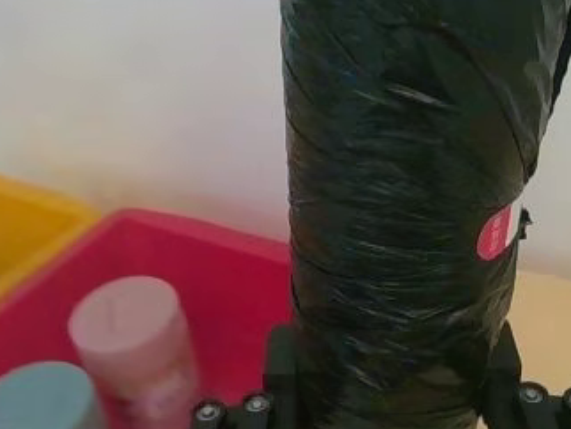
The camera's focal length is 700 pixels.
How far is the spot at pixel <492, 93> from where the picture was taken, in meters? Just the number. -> 0.104
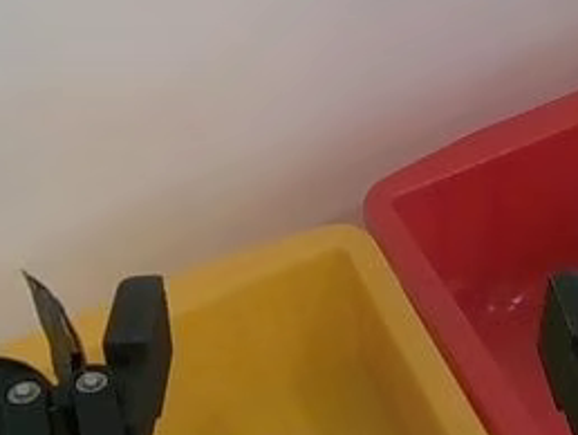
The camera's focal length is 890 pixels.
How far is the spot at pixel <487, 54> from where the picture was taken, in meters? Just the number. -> 0.341
